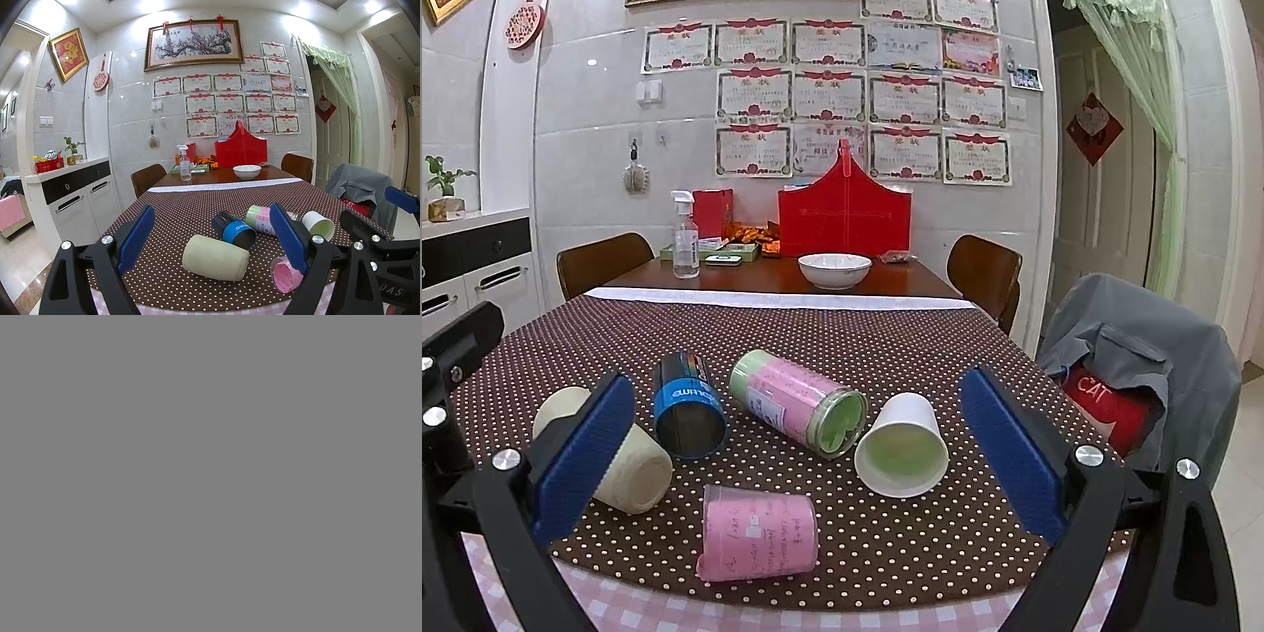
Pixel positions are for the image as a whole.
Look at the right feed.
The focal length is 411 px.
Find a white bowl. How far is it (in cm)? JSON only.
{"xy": [834, 269], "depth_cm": 87.1}
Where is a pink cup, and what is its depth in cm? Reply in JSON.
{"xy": [760, 538], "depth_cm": 19.3}
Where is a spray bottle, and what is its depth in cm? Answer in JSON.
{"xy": [684, 240], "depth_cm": 98.8}
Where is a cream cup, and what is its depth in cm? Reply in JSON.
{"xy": [633, 464], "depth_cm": 24.3}
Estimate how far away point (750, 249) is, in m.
1.261
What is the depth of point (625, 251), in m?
1.147
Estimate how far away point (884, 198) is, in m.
1.223
